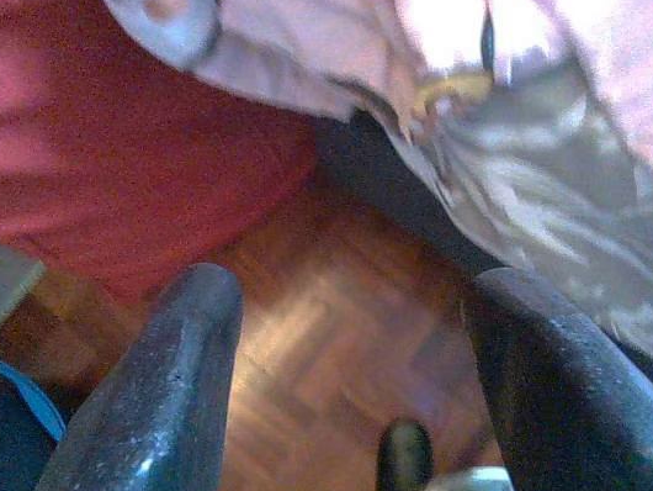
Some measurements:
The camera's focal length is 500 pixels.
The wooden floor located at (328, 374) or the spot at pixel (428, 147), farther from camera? wooden floor located at (328, 374)
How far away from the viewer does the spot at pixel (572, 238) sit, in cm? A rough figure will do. 38
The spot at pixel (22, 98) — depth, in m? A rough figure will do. 0.33
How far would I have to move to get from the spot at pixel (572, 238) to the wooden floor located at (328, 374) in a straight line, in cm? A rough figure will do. 38
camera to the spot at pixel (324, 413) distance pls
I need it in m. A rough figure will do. 0.65
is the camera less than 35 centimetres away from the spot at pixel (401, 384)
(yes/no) No.
